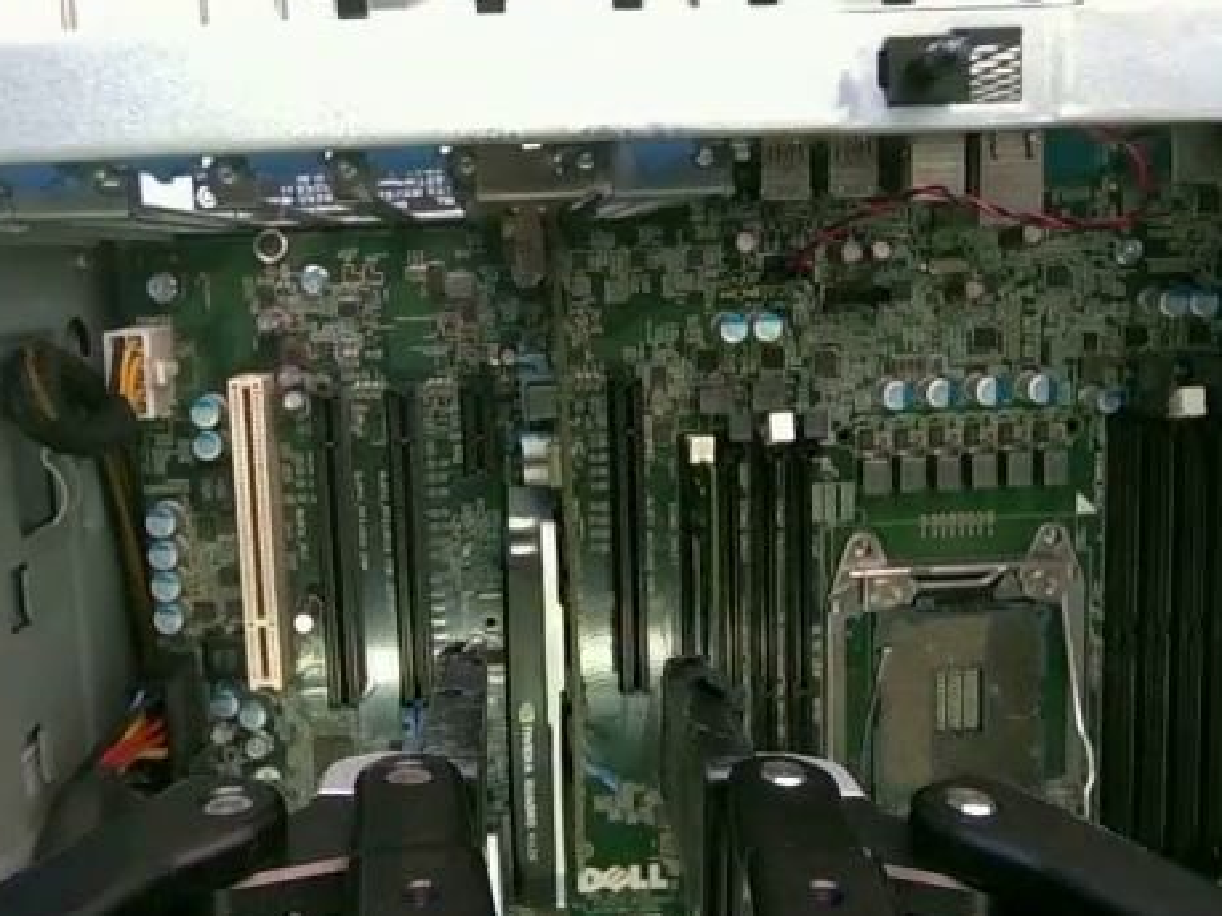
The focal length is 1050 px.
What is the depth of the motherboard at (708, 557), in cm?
30.0
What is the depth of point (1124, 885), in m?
0.085
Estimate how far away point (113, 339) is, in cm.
26.8
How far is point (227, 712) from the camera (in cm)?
29.3
